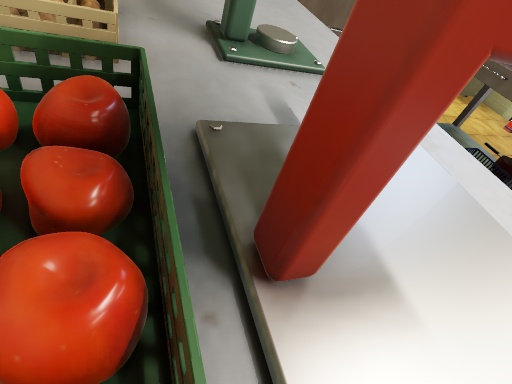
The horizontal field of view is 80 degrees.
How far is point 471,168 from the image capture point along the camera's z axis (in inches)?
15.34

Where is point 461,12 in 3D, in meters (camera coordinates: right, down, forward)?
(0.053, -0.046, 0.079)

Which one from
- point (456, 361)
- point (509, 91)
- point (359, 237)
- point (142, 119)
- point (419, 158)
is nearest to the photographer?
point (456, 361)

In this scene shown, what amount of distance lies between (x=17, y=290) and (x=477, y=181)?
1.442 feet

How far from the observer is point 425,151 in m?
0.36

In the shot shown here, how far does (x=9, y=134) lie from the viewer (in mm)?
189

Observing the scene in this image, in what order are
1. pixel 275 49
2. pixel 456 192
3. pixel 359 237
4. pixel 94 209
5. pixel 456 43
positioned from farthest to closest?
1. pixel 275 49
2. pixel 456 192
3. pixel 359 237
4. pixel 94 209
5. pixel 456 43

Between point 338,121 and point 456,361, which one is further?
point 456,361

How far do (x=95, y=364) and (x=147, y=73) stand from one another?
178 millimetres

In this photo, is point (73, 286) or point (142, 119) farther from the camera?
point (142, 119)

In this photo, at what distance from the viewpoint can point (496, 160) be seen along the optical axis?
6.902 feet

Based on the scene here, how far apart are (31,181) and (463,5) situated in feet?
0.58

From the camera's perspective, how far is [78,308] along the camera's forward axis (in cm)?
10.3

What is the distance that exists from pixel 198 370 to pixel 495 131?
13.589 feet

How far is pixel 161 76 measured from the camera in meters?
0.34

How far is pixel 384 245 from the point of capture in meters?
0.23

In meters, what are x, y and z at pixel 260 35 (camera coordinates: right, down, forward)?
(0.007, -0.227, 0.444)

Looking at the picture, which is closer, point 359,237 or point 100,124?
point 100,124

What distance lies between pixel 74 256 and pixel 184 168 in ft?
0.45

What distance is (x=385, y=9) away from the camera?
0.09 m

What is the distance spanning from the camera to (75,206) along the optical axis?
0.14 metres

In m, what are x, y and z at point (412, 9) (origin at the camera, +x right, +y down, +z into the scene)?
(0.043, -0.050, 0.084)

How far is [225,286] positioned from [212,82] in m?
0.26
